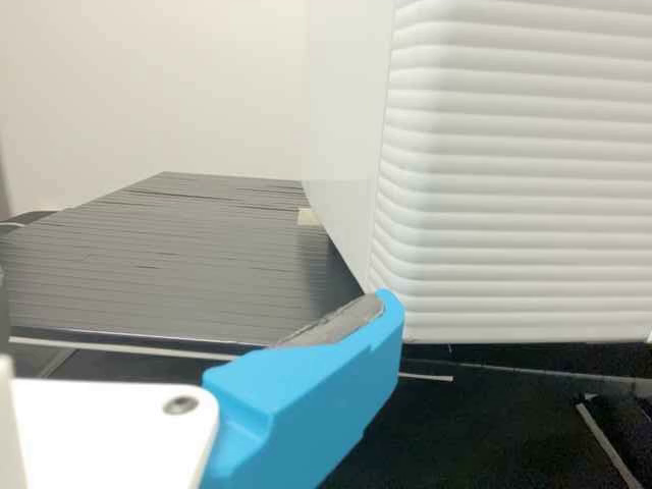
Input: Is pixel x=116, y=63 or pixel x=611, y=359 the nearer one? Return JSON.
Output: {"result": "pixel x=611, y=359"}
Input: Which one is closer to the lens, pixel x=171, y=328 or pixel x=217, y=170, in this image? Return JSON.
Output: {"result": "pixel x=171, y=328"}
Input: Does pixel x=649, y=176 lie beyond 50 centimetres of the camera? Return JSON.
Output: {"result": false}
Input: Can you tell if pixel x=404, y=261 is more than 10 centimetres away from the camera? Return JSON.
Output: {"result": true}
Input: need distance pixel x=611, y=359 to pixel x=227, y=289
Give it in centimeters. Roughly is fine. Return JSON.
Output: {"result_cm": 28}
Input: Estimate the camera's range to pixel x=227, y=289. Give it in centimeters. Roughly is fine. Return JSON.
Output: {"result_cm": 38}
